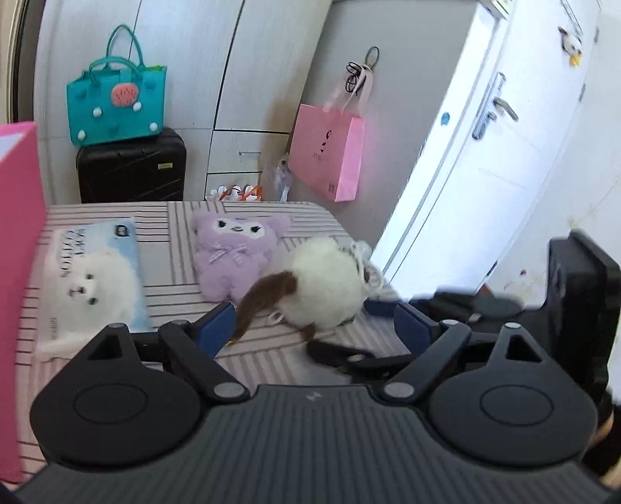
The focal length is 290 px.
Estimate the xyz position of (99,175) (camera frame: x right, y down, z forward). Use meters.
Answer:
(-0.598, -0.181, 0.642)

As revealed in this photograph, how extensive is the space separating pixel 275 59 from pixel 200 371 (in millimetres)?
1128

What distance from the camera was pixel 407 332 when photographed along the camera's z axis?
0.116 metres

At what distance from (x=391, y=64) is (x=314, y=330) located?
0.794 m

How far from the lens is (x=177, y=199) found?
2.824 feet

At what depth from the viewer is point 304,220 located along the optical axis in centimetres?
38.1

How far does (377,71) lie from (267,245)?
0.763 meters

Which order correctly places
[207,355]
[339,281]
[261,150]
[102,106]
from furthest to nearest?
[261,150] → [102,106] → [339,281] → [207,355]

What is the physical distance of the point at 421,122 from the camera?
0.660 metres

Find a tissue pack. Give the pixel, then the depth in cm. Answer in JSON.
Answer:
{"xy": [93, 279], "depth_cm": 17.6}

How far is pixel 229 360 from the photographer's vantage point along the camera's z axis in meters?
0.190

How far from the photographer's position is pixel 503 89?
624 millimetres

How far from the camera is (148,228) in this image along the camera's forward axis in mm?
271

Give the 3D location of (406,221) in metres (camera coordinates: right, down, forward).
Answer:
(0.276, -0.051, 0.818)

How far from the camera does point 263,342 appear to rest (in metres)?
0.214

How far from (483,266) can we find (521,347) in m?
1.454

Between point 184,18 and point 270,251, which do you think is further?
point 184,18

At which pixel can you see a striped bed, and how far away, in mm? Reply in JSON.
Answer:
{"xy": [163, 279], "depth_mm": 227}

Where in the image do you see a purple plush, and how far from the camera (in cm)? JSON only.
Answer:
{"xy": [233, 256], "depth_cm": 23.5}

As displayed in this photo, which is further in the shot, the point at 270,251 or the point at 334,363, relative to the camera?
the point at 270,251
